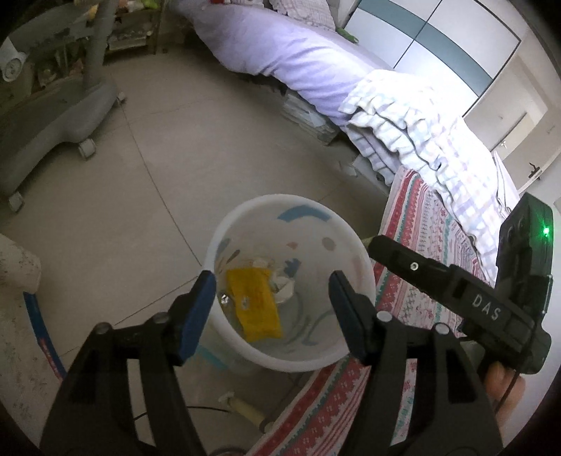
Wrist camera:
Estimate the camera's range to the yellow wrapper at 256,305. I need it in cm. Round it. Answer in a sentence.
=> From the viewpoint of this photo, the yellow wrapper at 256,305 is 30 centimetres away.
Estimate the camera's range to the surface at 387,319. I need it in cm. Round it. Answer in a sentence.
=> From the viewpoint of this photo, the surface at 387,319 is 7 centimetres away.
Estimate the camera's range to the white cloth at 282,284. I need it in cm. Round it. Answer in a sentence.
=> From the viewpoint of this photo, the white cloth at 282,284 is 32 centimetres away.
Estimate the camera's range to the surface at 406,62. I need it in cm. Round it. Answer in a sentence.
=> From the viewpoint of this photo, the surface at 406,62 is 145 centimetres away.
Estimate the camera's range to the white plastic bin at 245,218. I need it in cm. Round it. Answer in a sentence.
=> From the viewpoint of this photo, the white plastic bin at 245,218 is 22 centimetres away.
